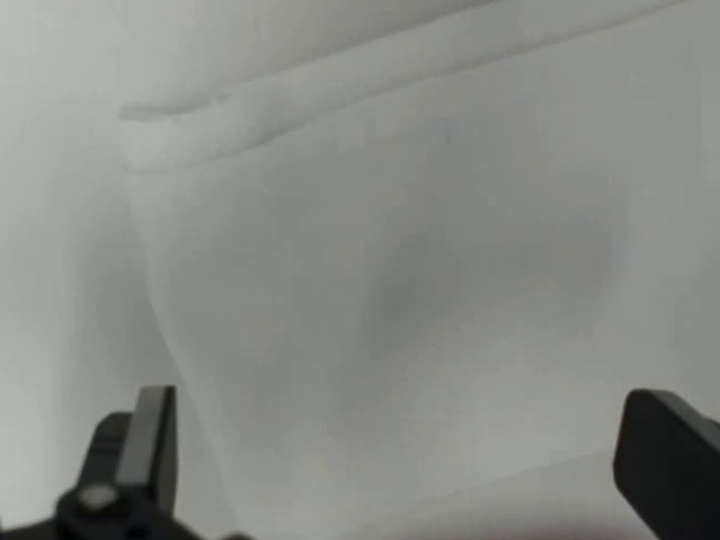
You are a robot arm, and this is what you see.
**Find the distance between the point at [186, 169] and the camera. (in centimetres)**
I'd estimate 24.1 cm.

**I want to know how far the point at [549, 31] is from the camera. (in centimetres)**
About 25.0 cm from the camera.

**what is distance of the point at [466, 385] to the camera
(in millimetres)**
Roughly 273 mm from the viewpoint.

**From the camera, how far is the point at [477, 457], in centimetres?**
Looks like 28.1 cm.

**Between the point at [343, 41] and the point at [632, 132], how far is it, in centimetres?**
That's roughly 9.1 cm.

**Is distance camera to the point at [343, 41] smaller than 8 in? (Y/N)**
N

